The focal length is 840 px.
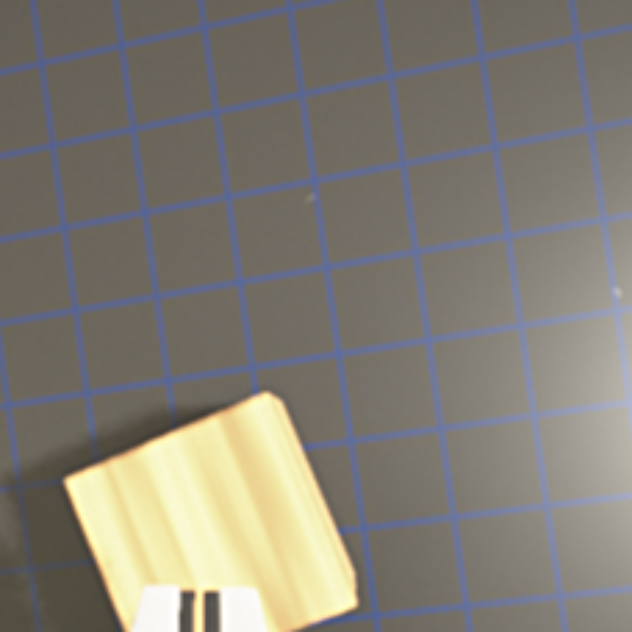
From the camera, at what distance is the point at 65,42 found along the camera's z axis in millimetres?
224

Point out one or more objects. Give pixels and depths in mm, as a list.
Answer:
- block (217, 519): 161 mm

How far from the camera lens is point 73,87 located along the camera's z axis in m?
0.222

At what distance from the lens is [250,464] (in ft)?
0.532

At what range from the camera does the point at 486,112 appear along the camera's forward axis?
0.218 metres

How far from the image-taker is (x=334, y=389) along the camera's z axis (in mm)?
209

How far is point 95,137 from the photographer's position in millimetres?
220
